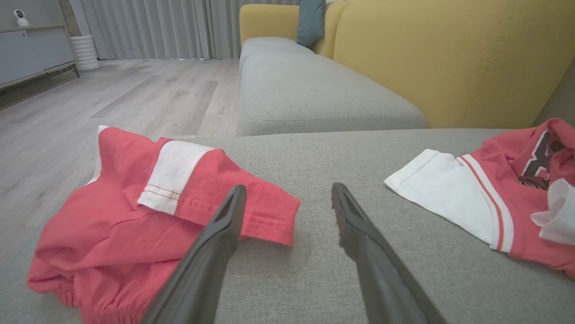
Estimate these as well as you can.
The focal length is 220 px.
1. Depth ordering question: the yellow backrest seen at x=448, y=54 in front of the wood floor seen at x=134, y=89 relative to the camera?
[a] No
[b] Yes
[b]
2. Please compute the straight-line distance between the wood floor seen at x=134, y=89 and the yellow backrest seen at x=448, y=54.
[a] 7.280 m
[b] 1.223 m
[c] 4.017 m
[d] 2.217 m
[d]
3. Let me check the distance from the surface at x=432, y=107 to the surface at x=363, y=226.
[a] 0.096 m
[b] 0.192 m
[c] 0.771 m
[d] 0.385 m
[c]
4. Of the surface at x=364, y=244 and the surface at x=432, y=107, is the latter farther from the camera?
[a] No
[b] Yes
[b]
